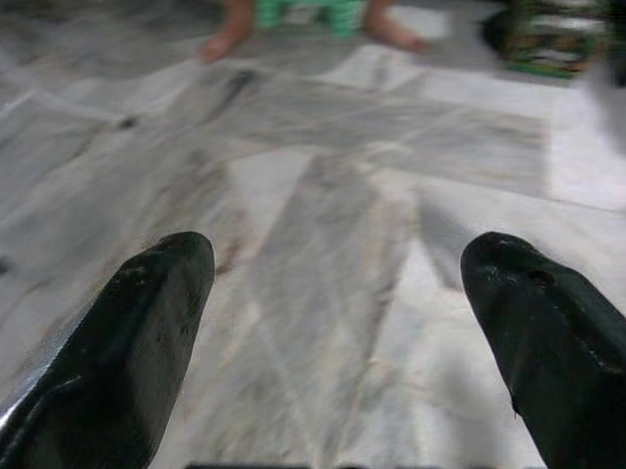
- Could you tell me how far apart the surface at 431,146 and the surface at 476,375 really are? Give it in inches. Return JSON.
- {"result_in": 22.2}
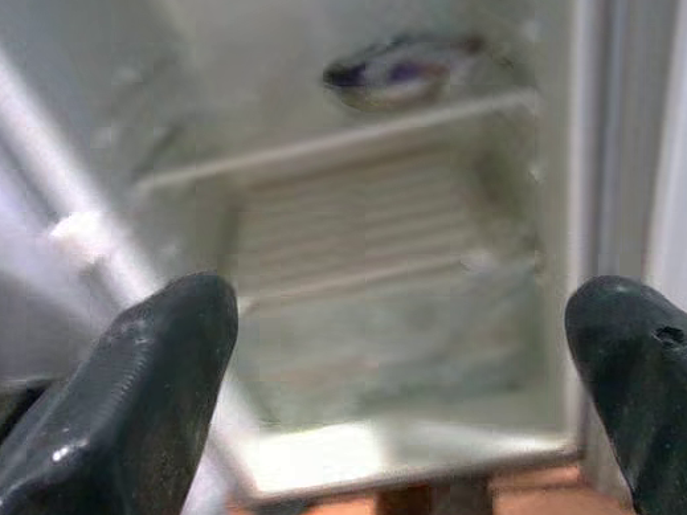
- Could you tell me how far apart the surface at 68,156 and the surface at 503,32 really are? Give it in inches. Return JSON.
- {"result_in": 15.7}
